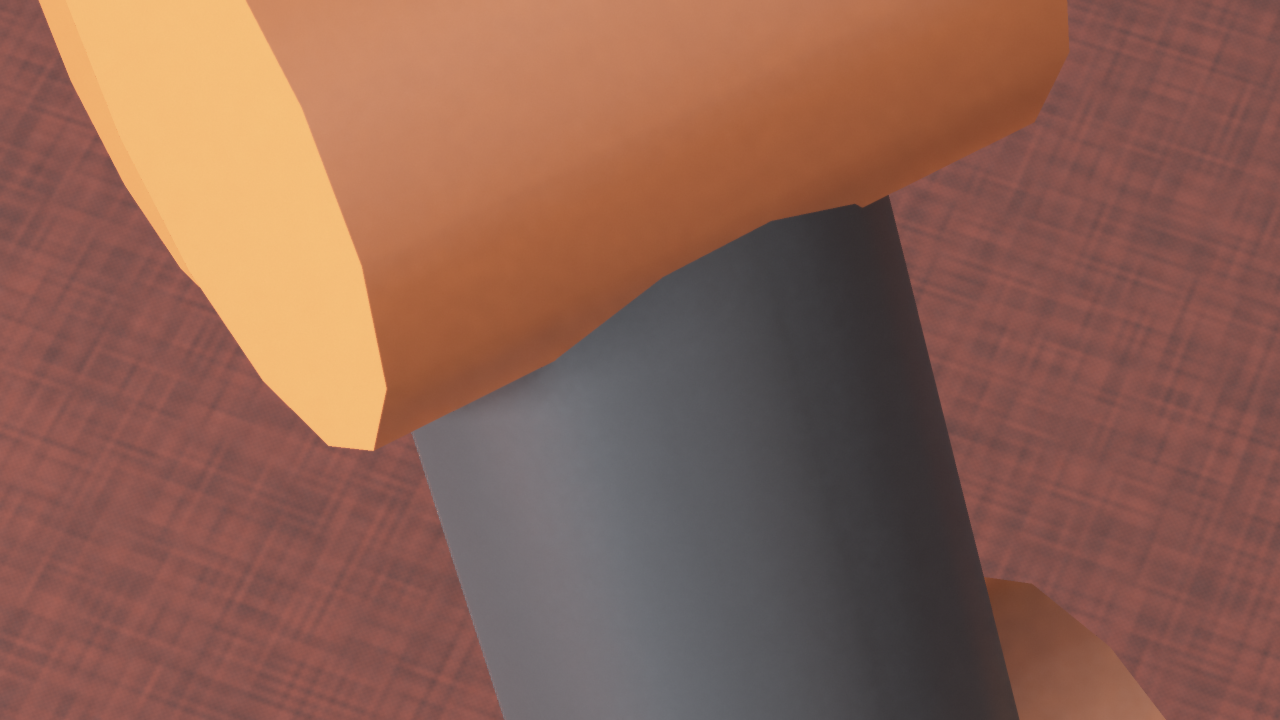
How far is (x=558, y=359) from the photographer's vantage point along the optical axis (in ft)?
1.754

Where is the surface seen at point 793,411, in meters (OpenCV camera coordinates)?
(0.019, 0.006, 0.545)

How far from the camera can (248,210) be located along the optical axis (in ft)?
1.736

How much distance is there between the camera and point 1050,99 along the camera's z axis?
939 millimetres

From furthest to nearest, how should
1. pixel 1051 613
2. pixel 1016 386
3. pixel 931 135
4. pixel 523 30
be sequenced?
1. pixel 1016 386
2. pixel 1051 613
3. pixel 931 135
4. pixel 523 30

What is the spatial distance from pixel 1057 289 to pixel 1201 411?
0.134 feet

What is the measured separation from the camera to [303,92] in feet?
1.602

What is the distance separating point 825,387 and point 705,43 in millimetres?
58

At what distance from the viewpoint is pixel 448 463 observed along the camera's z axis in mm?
558

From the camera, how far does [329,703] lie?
0.855 metres

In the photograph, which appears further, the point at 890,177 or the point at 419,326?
the point at 890,177

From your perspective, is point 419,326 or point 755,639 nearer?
point 419,326

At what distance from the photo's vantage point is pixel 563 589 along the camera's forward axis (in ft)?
1.826

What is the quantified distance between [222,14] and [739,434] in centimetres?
8.8

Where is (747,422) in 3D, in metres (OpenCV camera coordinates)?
(0.013, 0.008, 0.542)

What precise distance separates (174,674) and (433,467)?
30.6 centimetres

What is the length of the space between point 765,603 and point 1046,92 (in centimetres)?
7.3

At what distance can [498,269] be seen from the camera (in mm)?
507

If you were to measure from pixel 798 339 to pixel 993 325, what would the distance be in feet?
1.212

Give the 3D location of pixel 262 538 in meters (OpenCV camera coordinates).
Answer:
(-0.075, 0.035, 0.876)

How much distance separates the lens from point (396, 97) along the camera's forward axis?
493 millimetres

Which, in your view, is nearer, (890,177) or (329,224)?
(329,224)

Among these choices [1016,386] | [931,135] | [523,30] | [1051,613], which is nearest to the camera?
[523,30]
